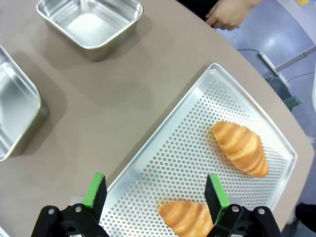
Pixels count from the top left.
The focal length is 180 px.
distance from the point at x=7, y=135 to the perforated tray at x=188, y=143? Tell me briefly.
Somewhere around 314 mm.
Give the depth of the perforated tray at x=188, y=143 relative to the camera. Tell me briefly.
About 290 mm.
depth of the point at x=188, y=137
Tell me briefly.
Roughly 292 mm.
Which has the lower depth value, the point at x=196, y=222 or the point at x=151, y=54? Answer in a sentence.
It's the point at x=196, y=222.
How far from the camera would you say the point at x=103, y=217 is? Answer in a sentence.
It's roughly 246 mm from the lens.
